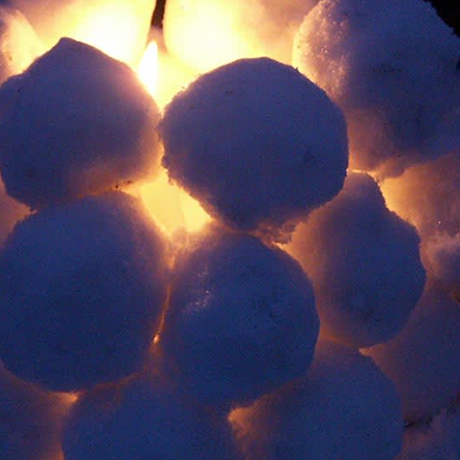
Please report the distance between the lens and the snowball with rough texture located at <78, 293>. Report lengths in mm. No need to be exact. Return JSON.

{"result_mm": 669}

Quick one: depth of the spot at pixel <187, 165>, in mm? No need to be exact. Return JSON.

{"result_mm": 683}

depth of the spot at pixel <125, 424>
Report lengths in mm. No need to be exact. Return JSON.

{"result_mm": 692}

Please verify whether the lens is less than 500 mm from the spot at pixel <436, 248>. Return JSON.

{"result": false}

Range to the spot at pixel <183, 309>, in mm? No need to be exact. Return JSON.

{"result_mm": 685}

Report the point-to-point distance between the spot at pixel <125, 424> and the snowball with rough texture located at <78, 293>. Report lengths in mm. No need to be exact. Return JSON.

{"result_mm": 73}

